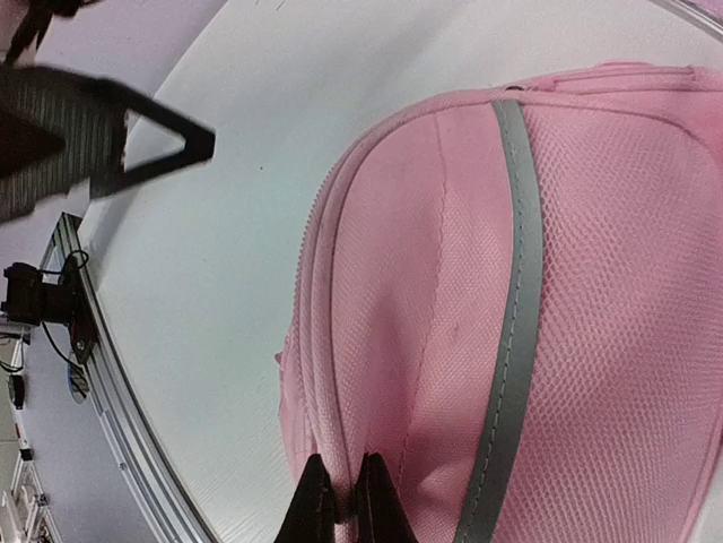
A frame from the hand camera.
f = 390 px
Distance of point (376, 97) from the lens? 34.5 cm.
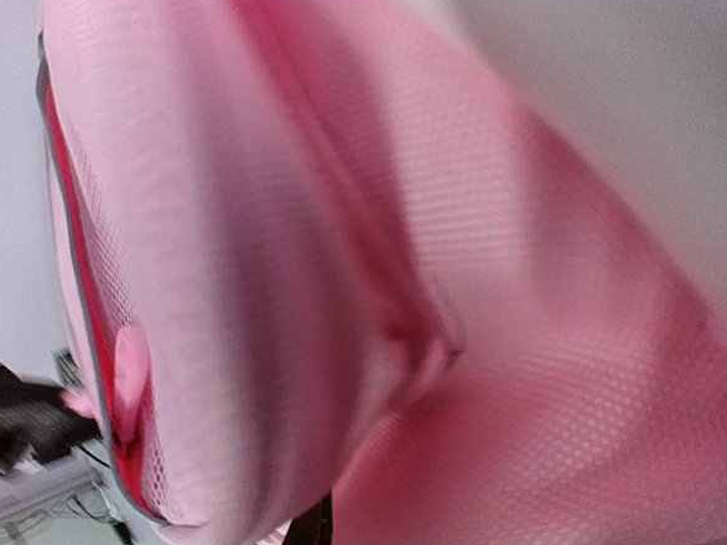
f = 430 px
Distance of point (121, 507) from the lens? 70.7 cm.
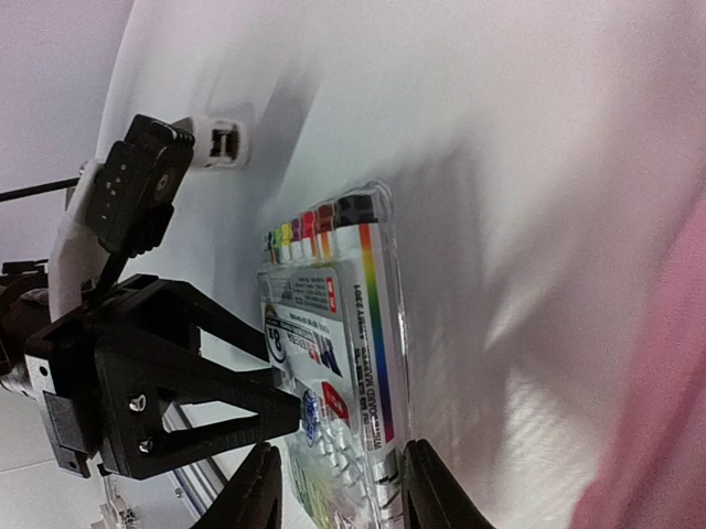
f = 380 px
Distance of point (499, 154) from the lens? 11.4 cm.
